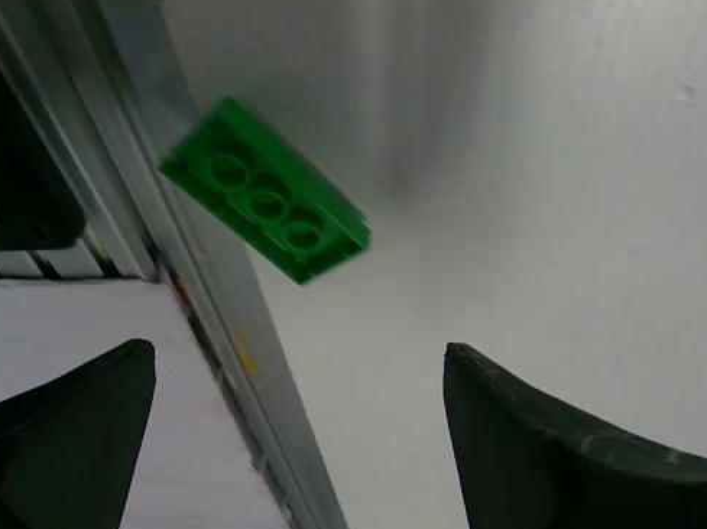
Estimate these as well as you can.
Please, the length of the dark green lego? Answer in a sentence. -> I'd say 6.3 cm.
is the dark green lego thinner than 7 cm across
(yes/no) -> yes
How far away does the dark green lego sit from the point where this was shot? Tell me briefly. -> Approximately 17.1 cm.
